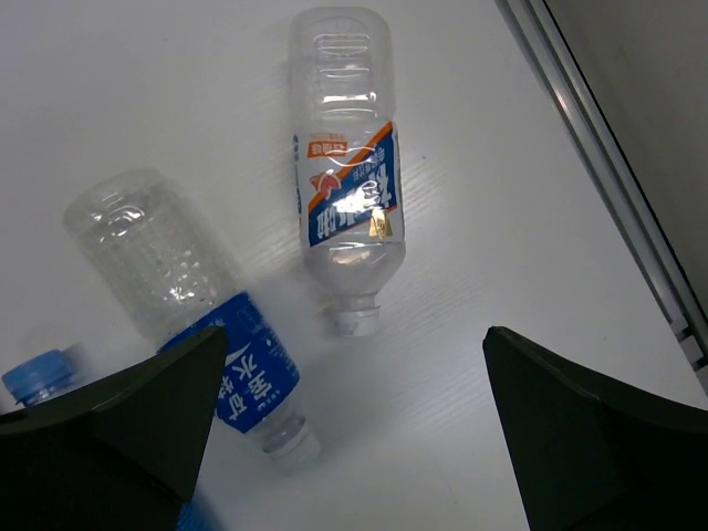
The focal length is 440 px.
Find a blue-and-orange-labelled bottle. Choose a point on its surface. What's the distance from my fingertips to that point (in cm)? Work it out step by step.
Where the fingertips would meet: at (353, 334), depth ~ 14.9 cm
Blue-and-orange-labelled bottle: at (343, 166), depth ~ 24.7 cm
Forward = object depth - fingertip depth = 24.7 - 14.9 = 9.8 cm
Right of the fingertips ~ -0.8 cm
Down from the fingertips ~ -8.1 cm
Total distance = sqrt(forward**2 + right**2 + down**2) = sqrt(9.8**2 + (-0.8)**2 + (-8.1)**2) = 12.7 cm
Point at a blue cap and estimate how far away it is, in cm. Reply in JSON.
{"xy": [33, 376], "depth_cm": 25.0}
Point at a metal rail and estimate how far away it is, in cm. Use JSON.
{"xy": [620, 188], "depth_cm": 34.9}
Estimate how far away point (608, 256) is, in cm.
33.2
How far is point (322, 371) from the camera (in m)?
0.311
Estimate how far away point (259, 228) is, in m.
0.304
